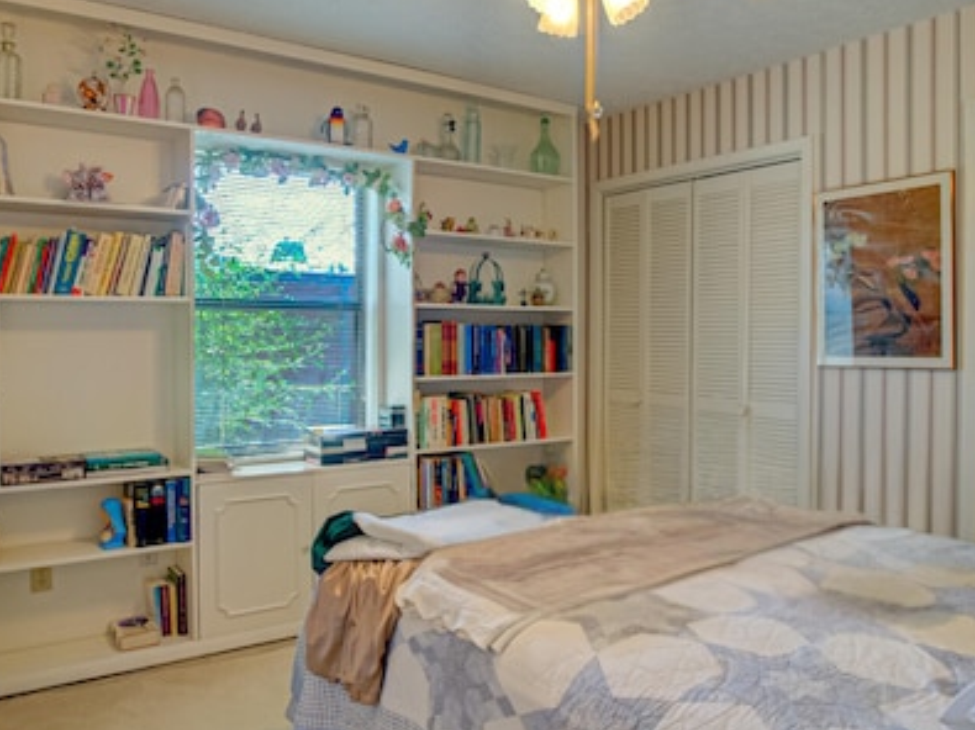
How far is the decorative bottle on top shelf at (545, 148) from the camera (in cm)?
422.7
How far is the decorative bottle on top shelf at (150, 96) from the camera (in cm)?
310.5
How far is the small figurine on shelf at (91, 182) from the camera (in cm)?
302.0
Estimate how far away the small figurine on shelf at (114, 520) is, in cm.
304.6
